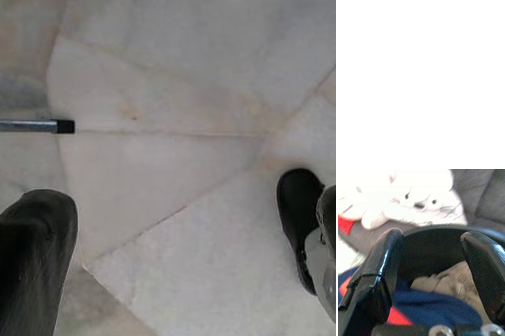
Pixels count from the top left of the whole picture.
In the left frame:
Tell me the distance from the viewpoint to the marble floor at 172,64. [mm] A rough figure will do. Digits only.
644

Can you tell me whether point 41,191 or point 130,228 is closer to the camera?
point 41,191

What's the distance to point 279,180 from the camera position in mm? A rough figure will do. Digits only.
627

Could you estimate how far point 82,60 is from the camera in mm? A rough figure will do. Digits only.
672

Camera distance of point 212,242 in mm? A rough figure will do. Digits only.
655

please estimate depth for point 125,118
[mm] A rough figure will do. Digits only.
668

